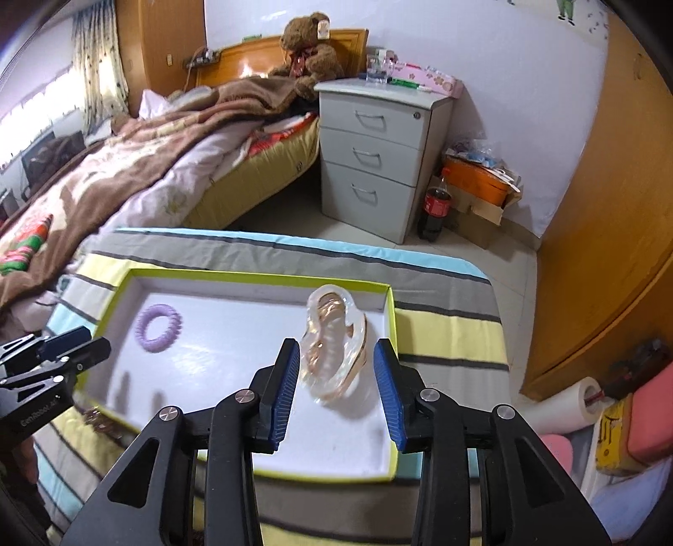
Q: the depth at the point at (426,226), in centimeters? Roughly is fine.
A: 98 centimeters
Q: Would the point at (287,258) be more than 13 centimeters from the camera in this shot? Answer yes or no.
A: Yes
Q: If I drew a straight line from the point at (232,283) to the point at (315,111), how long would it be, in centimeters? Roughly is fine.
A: 91 centimeters
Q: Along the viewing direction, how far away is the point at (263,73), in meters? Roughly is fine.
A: 1.15 meters
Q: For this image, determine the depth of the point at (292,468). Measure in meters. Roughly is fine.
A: 0.15 meters
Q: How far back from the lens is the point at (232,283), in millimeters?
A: 230 millimeters
